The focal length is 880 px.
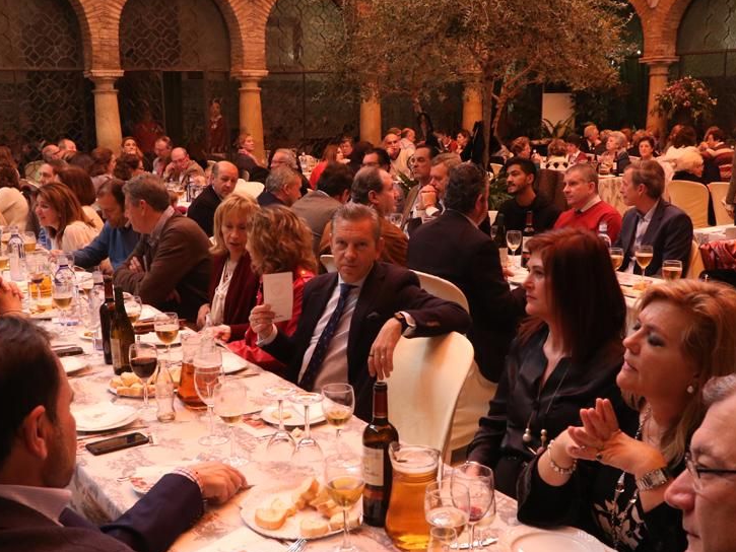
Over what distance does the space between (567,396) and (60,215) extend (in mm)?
4713

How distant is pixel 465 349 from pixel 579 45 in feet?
13.8

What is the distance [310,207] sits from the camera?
19.7ft

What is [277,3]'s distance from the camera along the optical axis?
13898mm

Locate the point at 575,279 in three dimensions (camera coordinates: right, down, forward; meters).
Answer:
(0.58, 0.01, 2.44)

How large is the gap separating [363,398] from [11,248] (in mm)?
3486

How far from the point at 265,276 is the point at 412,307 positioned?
59cm

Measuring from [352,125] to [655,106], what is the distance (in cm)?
505

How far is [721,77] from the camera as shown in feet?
49.2

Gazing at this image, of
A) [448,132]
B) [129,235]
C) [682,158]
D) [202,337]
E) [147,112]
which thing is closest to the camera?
[202,337]

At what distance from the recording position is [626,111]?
54.8 feet

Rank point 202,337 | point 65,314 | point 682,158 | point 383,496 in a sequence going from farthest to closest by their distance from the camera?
point 682,158
point 65,314
point 202,337
point 383,496

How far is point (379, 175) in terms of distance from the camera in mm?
5970

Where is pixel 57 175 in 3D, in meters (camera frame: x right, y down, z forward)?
(-2.40, -0.78, 6.82)

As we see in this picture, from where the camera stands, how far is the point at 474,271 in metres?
4.27

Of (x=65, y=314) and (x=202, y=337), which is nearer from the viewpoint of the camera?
(x=202, y=337)

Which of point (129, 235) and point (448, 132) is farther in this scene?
point (448, 132)

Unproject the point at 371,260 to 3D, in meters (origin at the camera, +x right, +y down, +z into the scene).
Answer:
(0.01, -0.06, 3.43)

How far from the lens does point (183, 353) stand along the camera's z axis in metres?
2.96

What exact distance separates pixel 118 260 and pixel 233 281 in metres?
1.81

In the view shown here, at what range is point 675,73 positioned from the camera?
15.7m

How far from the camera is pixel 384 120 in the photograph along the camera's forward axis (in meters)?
15.5

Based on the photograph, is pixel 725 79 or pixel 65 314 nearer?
pixel 65 314
